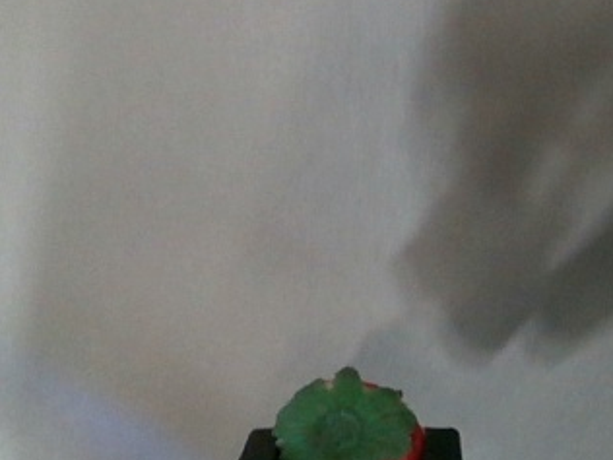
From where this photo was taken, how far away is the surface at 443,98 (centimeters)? 15
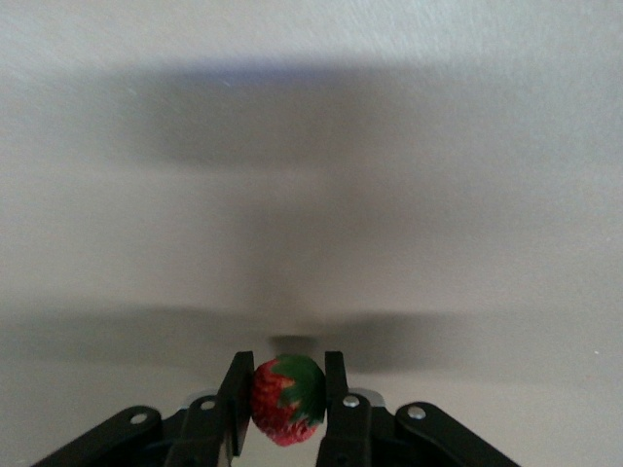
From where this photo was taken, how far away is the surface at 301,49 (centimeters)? 12
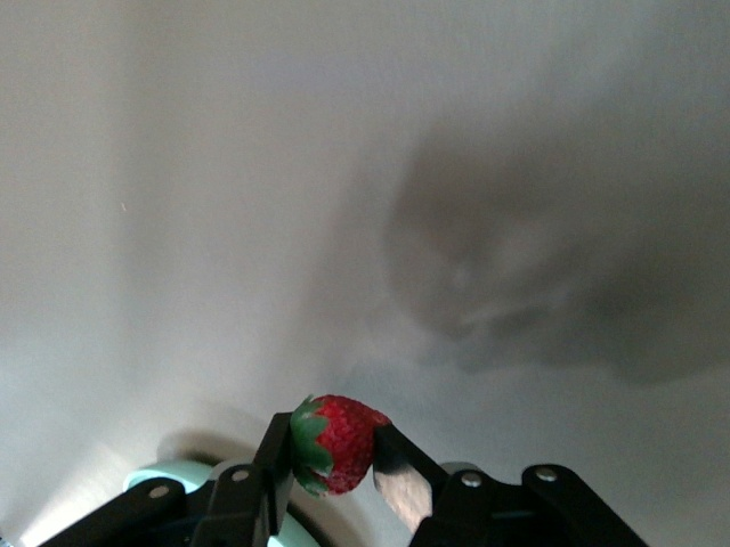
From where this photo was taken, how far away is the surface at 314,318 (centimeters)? 19
